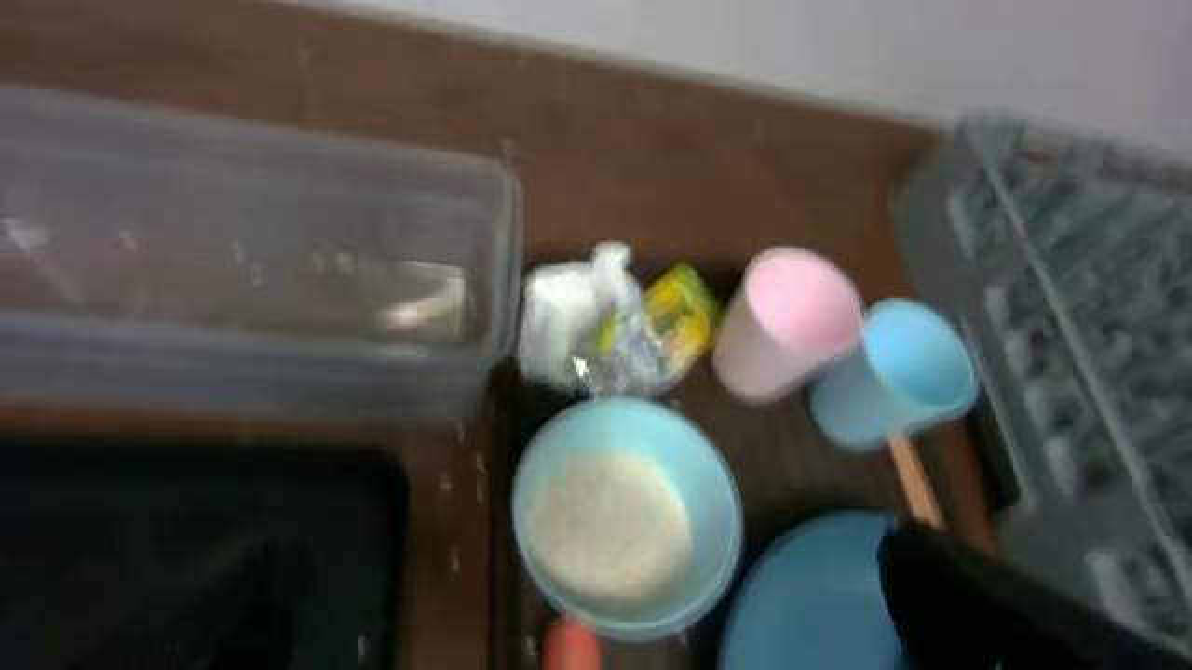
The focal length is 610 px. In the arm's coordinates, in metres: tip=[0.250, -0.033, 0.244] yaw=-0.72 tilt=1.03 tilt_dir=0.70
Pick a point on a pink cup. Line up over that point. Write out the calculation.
Pink cup: pixel (801, 289)
Going straight down, the gripper lands at: (475, 658)
Gap right in the picture ≈ 0.177 m
Gap up in the picture ≈ 0.209 m
Picture right, in the arm's axes = (cos(yaw), sin(yaw)) = (cos(-0.72), sin(-0.72)) = (0.752, -0.659)
Picture up, in the arm's axes = (-sin(yaw), cos(yaw)) = (0.659, 0.752)
Move = gap right * picture right + gap up * picture up = 0.177 * (0.752, -0.659) + 0.209 * (0.659, 0.752) = (0.271, 0.041) m
New position = tip + move = (0.250, -0.033) + (0.271, 0.041) = (0.521, 0.008) m
Length of the move = sqrt(0.271^2 + 0.041^2) = 0.274 m
Already lined up (within 0.02 m)? 0.274 >= 0.02, so no
